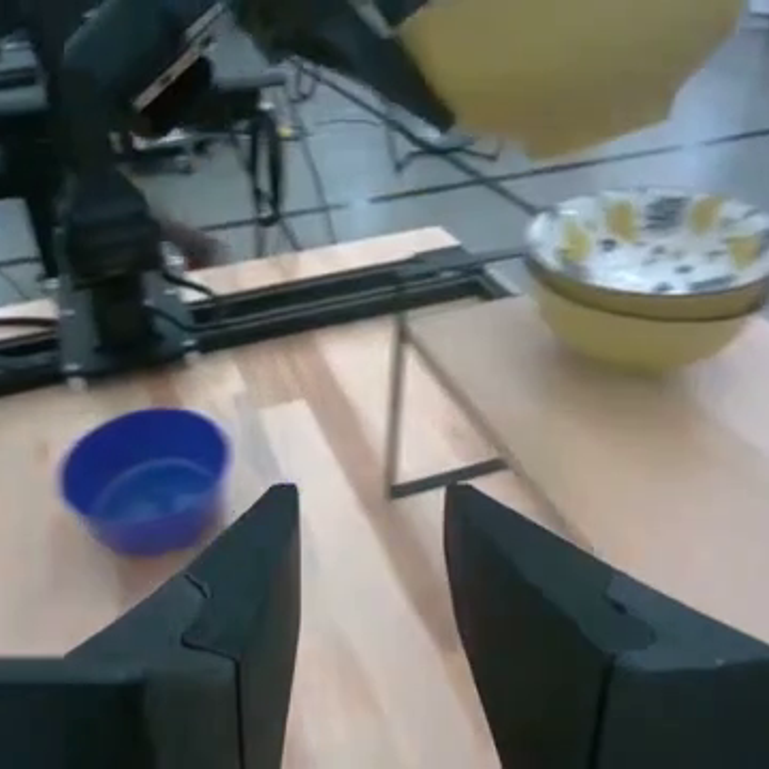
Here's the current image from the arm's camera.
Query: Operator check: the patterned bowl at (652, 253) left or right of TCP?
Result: Right
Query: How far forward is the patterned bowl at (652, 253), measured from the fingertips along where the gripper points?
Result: 28.8 cm
